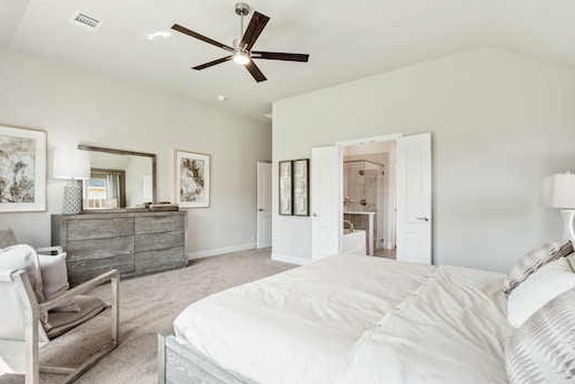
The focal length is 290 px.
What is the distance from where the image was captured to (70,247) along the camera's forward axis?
3.58 meters

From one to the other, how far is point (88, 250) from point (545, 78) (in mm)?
5818

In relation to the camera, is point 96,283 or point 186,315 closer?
point 186,315

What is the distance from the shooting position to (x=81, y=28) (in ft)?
10.5

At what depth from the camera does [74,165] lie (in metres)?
3.78

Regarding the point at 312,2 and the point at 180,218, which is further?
the point at 180,218

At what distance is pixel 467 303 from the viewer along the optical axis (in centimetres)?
150

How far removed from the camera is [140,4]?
280 cm

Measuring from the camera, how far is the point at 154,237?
4.42m

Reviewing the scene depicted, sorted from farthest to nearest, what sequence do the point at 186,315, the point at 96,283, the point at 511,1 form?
the point at 511,1, the point at 96,283, the point at 186,315

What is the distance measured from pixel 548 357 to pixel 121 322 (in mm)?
3043

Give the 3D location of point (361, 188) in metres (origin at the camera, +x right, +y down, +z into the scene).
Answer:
(1.82, -0.07, 7.11)

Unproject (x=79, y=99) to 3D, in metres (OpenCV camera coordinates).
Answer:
(-3.02, -1.34, 4.20)

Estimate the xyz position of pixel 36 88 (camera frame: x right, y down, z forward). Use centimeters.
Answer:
(-332, -136, 383)

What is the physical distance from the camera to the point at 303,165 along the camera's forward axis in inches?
204

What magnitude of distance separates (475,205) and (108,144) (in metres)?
5.28

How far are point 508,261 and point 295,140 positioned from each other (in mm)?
3609

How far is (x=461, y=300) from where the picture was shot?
5.01ft

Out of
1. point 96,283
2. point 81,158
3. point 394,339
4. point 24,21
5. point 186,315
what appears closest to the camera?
point 394,339

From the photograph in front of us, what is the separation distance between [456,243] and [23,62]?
237 inches

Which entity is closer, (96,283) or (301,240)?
(96,283)

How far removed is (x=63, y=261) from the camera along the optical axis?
1852mm

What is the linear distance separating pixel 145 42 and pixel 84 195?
2305mm
